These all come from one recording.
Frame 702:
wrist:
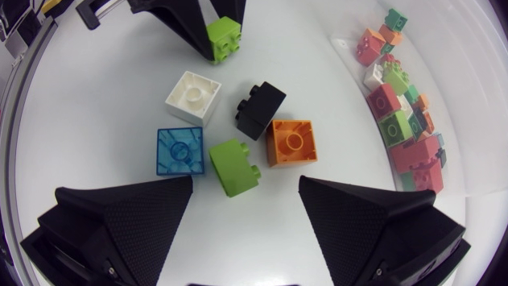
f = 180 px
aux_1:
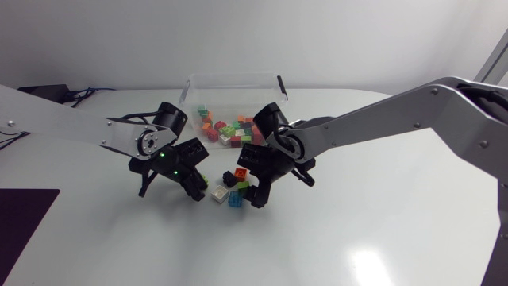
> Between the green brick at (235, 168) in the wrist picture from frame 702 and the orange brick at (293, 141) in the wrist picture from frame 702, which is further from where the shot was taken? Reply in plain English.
It's the orange brick.
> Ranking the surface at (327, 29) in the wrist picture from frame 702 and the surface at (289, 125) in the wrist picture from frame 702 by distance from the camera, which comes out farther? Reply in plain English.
It's the surface at (327, 29) in the wrist picture from frame 702.
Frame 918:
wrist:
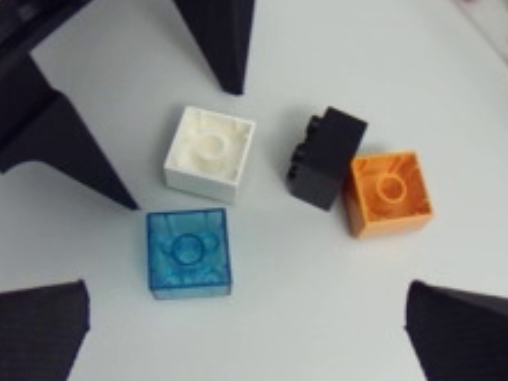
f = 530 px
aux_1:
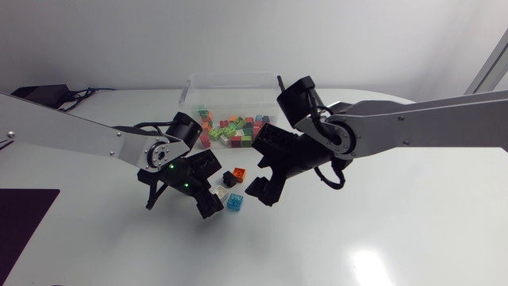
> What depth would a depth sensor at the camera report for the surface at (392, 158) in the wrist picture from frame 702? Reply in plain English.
Somewhere near 6.4 inches.
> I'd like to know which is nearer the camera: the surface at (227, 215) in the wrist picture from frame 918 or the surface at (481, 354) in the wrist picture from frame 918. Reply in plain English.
The surface at (481, 354) in the wrist picture from frame 918 is closer.
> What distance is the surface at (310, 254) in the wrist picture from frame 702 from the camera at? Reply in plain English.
5.0 inches, roughly.
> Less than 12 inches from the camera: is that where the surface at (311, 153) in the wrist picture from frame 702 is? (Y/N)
Y
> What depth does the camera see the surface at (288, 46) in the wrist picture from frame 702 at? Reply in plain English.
Approximately 7.3 inches.
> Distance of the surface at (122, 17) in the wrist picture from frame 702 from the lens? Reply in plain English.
Estimated at 6.3 inches.
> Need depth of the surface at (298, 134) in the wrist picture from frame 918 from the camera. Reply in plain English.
Somewhere near 9.9 inches.
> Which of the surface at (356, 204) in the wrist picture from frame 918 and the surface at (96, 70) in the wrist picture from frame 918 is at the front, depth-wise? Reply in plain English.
The surface at (356, 204) in the wrist picture from frame 918 is in front.
